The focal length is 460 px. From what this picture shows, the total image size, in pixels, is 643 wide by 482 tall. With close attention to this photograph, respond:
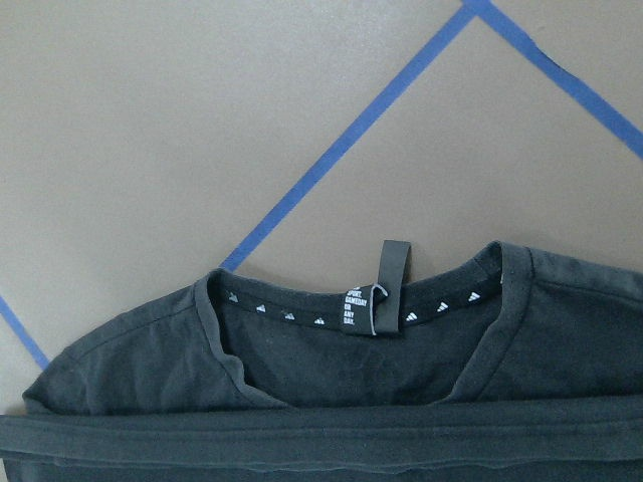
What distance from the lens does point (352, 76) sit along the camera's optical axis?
292 millimetres

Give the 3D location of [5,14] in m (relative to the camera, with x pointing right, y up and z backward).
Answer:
(-0.258, 0.183, -0.374)

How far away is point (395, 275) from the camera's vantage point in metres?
0.28

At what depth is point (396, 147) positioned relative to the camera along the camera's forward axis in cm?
28.5

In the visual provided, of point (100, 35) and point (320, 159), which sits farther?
point (100, 35)

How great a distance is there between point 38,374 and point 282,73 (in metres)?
0.30

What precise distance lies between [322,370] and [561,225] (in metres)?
0.17

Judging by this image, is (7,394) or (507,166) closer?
(507,166)

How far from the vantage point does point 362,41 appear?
0.952ft

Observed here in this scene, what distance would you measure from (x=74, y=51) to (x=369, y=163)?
24.5 cm

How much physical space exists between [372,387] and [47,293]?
10.21 inches

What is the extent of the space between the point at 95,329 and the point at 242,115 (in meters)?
0.19

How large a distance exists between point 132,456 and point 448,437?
0.704 ft

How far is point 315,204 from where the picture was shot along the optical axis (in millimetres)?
298

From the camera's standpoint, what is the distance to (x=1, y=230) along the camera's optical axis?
1.221 ft

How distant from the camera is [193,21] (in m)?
0.32

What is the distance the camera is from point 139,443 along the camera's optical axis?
32.0 centimetres

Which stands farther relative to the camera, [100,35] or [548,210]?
[100,35]

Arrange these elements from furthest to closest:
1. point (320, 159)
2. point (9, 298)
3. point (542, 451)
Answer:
1. point (9, 298)
2. point (320, 159)
3. point (542, 451)

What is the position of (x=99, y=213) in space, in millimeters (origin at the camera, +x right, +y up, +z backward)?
(-165, 19, -344)

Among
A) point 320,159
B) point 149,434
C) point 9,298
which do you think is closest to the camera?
point 320,159

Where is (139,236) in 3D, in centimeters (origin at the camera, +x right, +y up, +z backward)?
(-13.2, 0.2, -33.4)

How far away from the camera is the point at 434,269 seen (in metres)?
0.28
